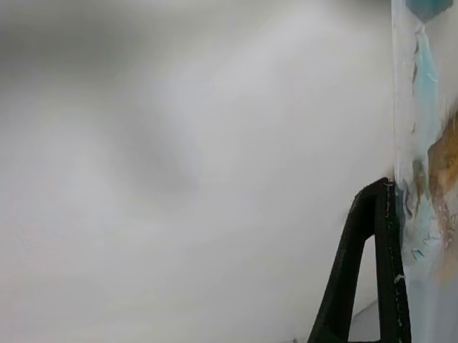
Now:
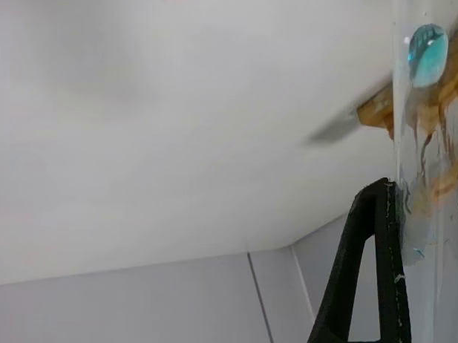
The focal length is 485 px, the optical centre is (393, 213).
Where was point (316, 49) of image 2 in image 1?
[351, 119]
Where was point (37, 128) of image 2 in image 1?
[90, 221]
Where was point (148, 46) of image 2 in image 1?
[192, 130]
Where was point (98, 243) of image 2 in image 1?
[147, 338]
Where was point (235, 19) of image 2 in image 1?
[273, 96]
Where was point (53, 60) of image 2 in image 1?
[105, 151]
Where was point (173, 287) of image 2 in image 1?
out of view
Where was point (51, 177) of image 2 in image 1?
[103, 272]
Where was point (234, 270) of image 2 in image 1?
out of view
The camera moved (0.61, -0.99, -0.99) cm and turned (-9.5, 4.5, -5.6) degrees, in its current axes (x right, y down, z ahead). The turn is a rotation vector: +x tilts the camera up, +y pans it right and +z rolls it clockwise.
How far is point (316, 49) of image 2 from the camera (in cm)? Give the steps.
Match in image 1: (351, 119)
Lens distortion: small
Without the rotation = (351, 119) rotated by (9.5, -4.5, 5.6) degrees = (323, 25)
Shift in y = 25 - 49 = -24 px
Pixels from centre = 25 - 213 = -188 px
Depth = (focal length × move down - pixels from centre × move ahead) / shift = (485 × (-0.99) - (-188) × (-0.99)) / (-24) = (-480.15 - 186.12) / (-24) = -666.27 / (-24) = 27.8 cm
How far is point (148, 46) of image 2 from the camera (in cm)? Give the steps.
Match in image 1: (192, 130)
Lens distortion: small
Without the rotation = (192, 130) rotated by (9.5, -4.5, 5.6) degrees = (149, 16)
Shift in y = 16 - 46 = -30 px
Pixels from centre = 16 - 213 = -197 px
Depth = (focal length × move down - pixels from centre × move ahead) / shift = (485 × (-0.99) - (-197) × (-0.99)) / (-30) = (-480.15 - 195.03) / (-30) = -675.18 / (-30) = 22.5 cm
